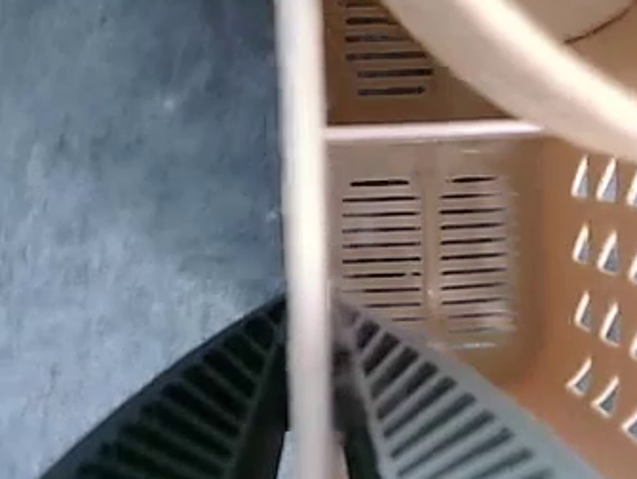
Please verify whether the lens is less than 44 centimeters from the spot at pixel <63, 221>.
yes
Now find how far the spot at pixel <183, 33> is from the spot at pixel <525, 360>. (in cm)
roughly 13.3 centimeters
Estimate how far the spot at pixel <449, 92> lies from the spot at pixel <269, 346> in the physical scene. (in cm)
Straight line: 13.6 centimeters.
Give me the range from the camera to the spot at pixel <449, 92>. (in cm)
It's roughly 24.4 centimeters from the lens.
How far off is the spot at pixel <63, 221> from the spot at pixel <385, 249>? (in cm)
Close to 9.1 centimeters.
how about the spot at pixel <269, 346>, is it farther than 6 centimeters from the camera
yes
